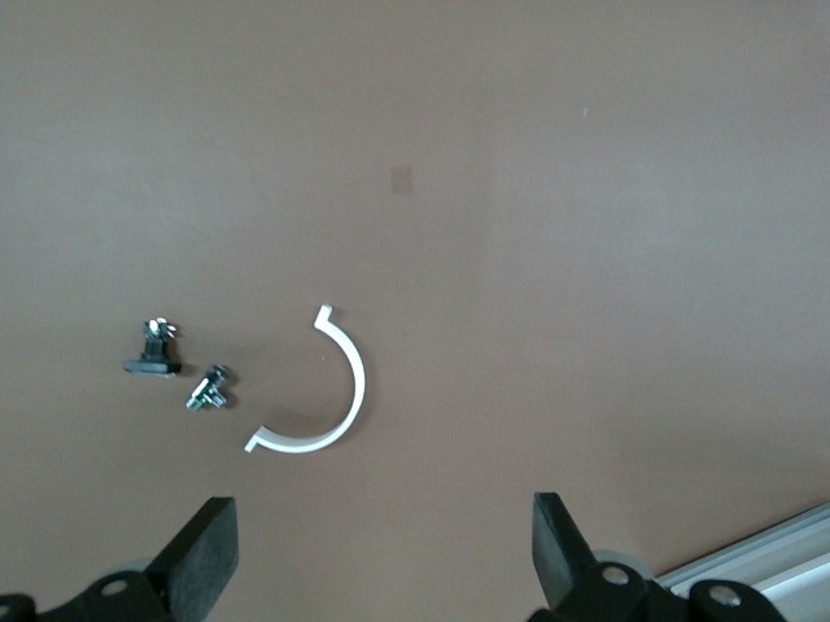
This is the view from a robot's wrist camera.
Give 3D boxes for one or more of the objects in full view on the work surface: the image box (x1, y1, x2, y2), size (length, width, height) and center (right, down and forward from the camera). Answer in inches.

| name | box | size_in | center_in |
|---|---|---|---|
| black metal fitting | [124, 317, 182, 378] | [2.5, 2.2, 1.0] | [-11.6, 1.7, 22.9] |

